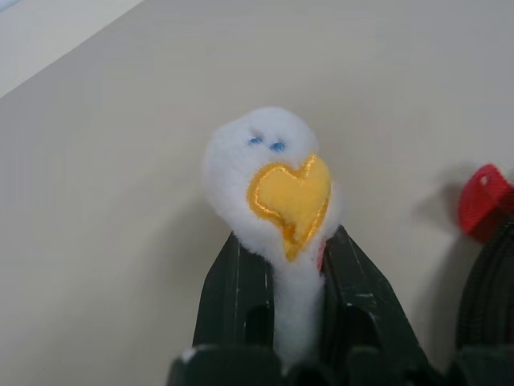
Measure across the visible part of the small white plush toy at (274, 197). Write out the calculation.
Physical size ≈ 5.1 cm
Edges: (240, 118), (322, 305)
Apparent size = √((322 - 240)² + (305 - 118)²) = 204 px
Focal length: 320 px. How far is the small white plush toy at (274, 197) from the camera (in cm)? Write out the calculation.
Distance from the camera = focal length · physical size / apparent size = 320 · 5.1 / 204 = 8.0 cm
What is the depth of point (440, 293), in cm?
11.6
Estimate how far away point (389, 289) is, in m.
0.066
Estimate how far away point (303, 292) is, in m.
0.071
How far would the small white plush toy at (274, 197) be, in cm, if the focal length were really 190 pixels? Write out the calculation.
Distance from the camera = focal length · physical size / apparent size = 190 · 5.1 / 204 = 4.7 cm
